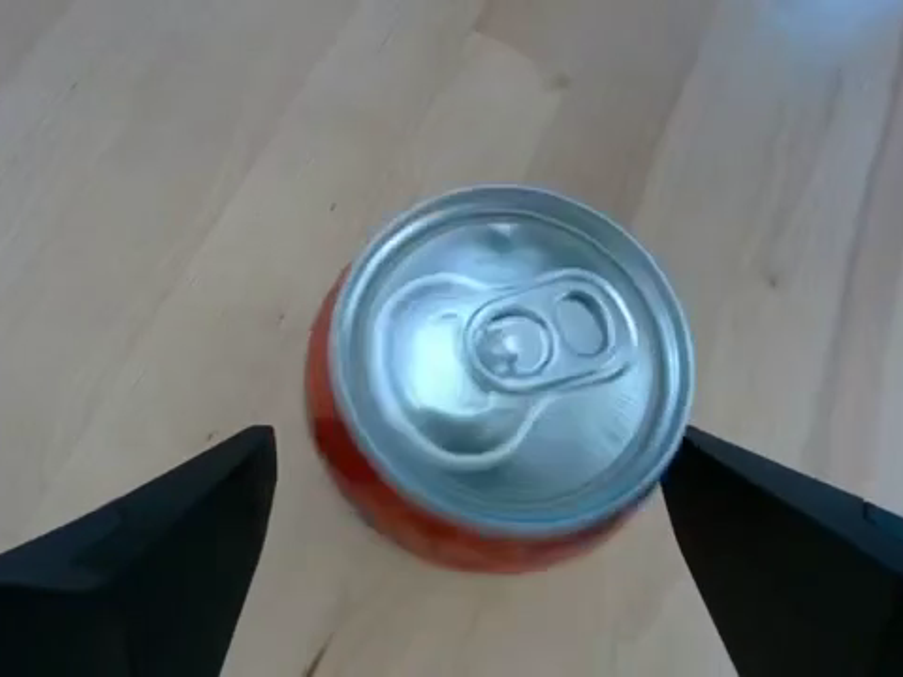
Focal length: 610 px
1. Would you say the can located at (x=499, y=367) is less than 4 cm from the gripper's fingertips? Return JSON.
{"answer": true}
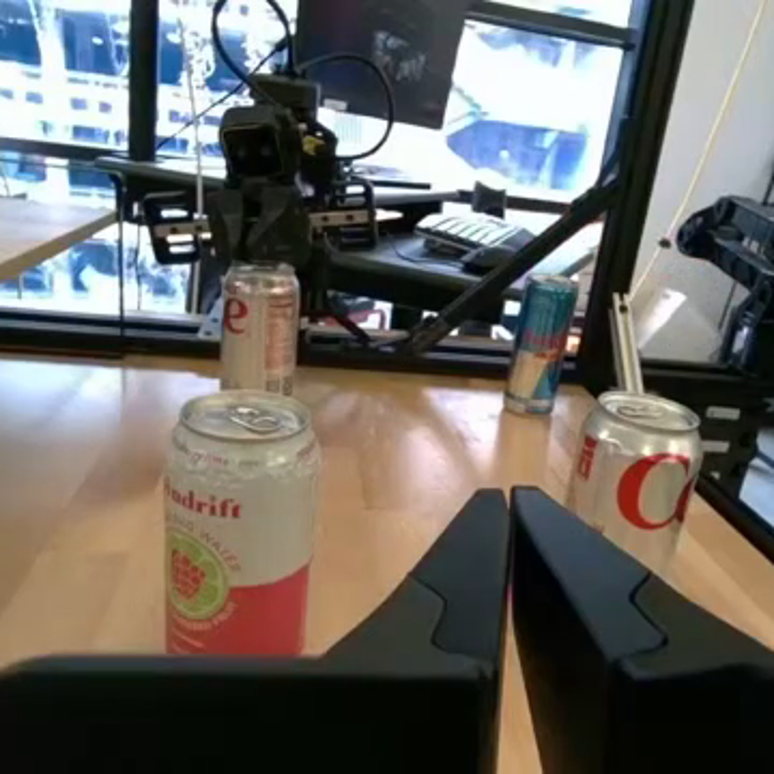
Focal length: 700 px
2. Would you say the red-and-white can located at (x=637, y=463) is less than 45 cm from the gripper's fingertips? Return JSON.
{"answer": true}
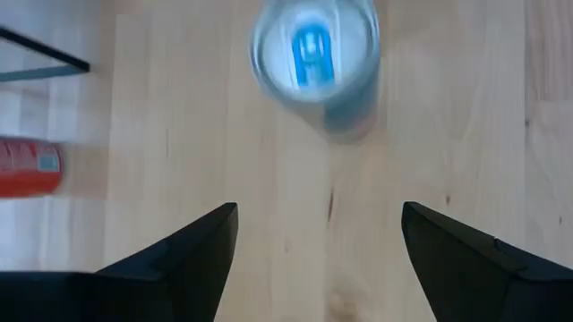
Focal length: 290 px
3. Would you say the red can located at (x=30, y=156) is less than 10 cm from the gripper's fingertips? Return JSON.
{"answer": false}
